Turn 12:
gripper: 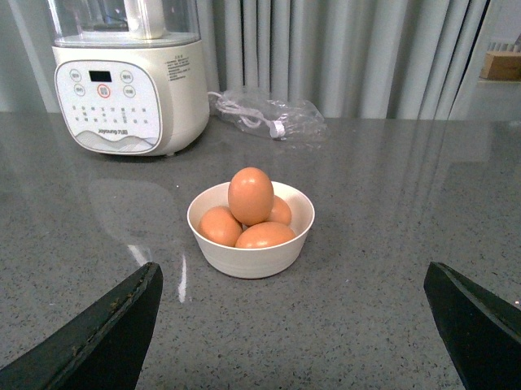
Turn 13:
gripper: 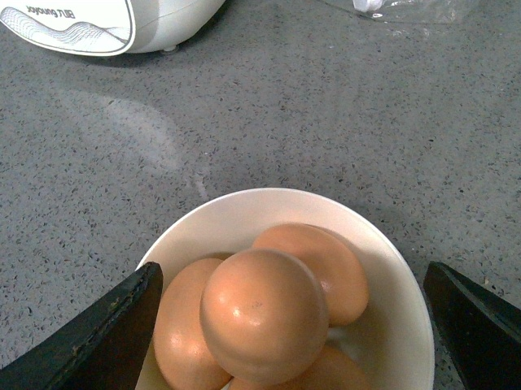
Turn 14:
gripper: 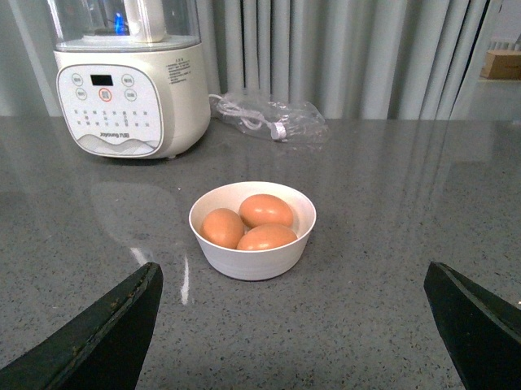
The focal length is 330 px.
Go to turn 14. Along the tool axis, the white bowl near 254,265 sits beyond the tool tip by 132 mm.
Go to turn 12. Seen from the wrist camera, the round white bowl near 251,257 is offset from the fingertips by 16 mm left.
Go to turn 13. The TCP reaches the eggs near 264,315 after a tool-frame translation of 7 mm left, 0 mm down and 17 mm back.
